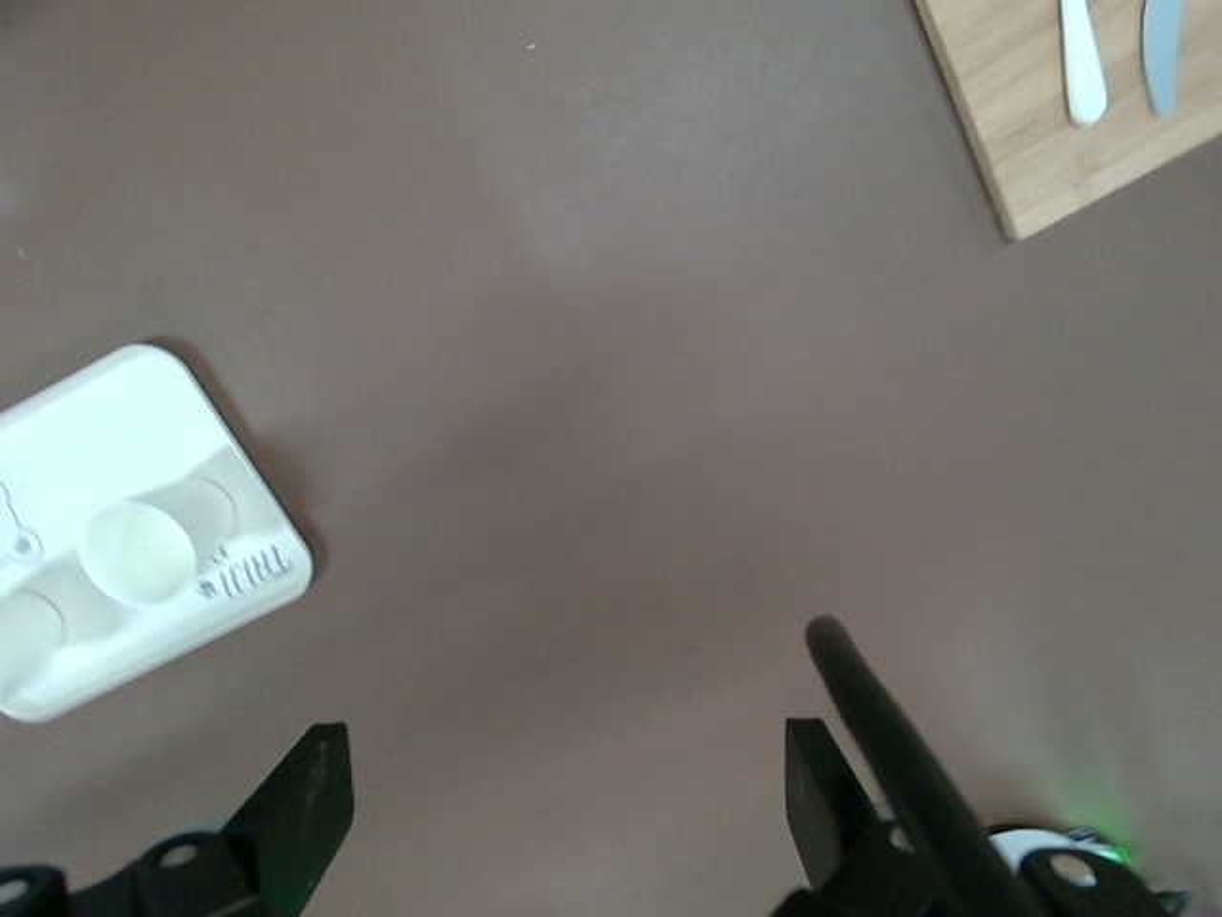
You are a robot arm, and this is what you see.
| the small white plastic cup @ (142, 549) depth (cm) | 50.4 |
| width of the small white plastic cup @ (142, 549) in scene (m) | 0.069 |
